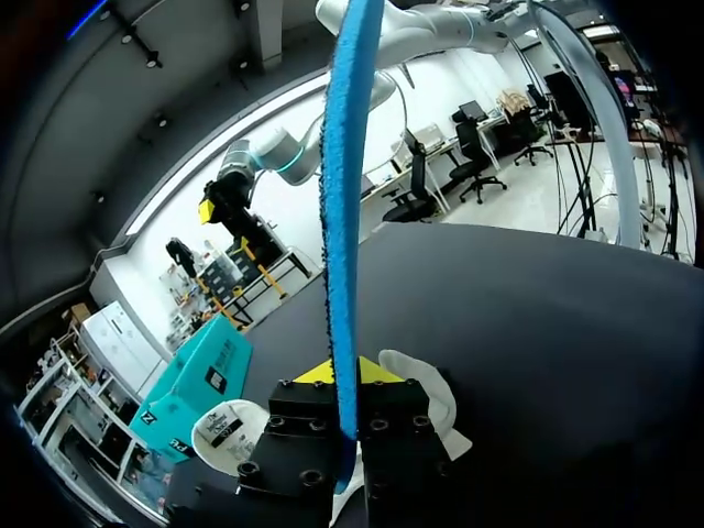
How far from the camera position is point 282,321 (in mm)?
728

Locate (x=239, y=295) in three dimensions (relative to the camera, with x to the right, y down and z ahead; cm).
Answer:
(-134.8, 31.1, 259.8)

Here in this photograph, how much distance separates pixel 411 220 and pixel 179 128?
3283 millimetres

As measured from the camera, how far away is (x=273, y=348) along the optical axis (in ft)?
1.96

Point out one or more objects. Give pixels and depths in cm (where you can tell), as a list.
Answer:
- insole (342,220): 5.2 cm
- shoe (428,387)

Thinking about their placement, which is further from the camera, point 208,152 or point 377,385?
point 208,152

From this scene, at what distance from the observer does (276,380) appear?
44.5 centimetres

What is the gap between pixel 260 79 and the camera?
7.266 ft

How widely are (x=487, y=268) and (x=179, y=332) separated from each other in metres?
3.75

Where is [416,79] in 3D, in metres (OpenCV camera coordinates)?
(1.170, -3.350, 2.951)

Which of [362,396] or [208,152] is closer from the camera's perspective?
[362,396]

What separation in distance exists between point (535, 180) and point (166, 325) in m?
5.36

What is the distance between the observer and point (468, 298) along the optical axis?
31.9 cm

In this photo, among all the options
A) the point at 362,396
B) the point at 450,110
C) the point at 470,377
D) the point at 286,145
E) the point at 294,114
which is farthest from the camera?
the point at 450,110

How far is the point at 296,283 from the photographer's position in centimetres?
316.6

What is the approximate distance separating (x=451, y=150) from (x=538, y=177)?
135.0 cm

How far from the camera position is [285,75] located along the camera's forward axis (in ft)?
7.53

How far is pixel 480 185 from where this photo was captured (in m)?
2.52
